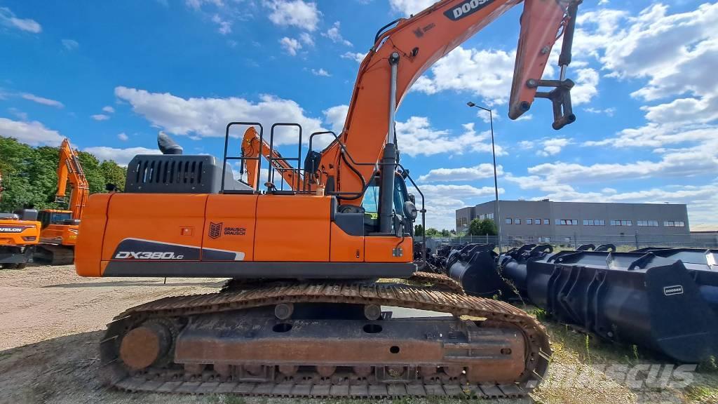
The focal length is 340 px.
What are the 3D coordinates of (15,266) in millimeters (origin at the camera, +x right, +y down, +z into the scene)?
(-15145, 2856, 15086)

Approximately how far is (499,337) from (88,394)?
4433 mm

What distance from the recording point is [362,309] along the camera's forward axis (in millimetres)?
4027

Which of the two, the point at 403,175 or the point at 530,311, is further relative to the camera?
the point at 530,311

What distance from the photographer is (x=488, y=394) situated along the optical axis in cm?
346

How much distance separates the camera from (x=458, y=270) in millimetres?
8906

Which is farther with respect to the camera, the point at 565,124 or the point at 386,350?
the point at 565,124

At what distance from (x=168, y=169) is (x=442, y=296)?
359 centimetres

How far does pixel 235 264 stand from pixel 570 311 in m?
5.15

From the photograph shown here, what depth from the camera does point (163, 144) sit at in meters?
4.60

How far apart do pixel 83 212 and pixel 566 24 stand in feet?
22.6

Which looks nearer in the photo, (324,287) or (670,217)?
(324,287)

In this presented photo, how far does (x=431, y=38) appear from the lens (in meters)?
5.10

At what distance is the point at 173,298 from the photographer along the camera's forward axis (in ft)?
13.5

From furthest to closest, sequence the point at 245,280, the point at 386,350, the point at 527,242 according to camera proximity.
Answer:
1. the point at 527,242
2. the point at 245,280
3. the point at 386,350

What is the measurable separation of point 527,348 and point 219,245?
351 centimetres

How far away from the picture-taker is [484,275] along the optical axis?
307 inches

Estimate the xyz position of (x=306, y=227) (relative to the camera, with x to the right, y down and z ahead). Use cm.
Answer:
(-57, 28, 377)

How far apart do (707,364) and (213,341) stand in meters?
5.67

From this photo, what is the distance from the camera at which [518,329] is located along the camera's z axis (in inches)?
145

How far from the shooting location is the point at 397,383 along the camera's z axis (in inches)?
142

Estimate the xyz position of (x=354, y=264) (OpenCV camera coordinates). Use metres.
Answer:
(-0.05, 0.68, 3.77)

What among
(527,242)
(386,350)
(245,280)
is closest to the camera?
(386,350)
